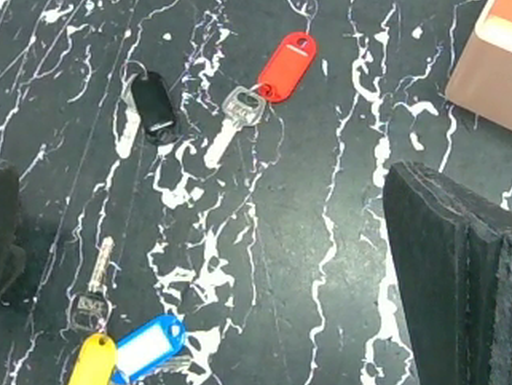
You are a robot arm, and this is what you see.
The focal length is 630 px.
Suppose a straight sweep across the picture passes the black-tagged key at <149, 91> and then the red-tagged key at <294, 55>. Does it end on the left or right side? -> right
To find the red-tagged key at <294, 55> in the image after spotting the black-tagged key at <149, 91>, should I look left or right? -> right
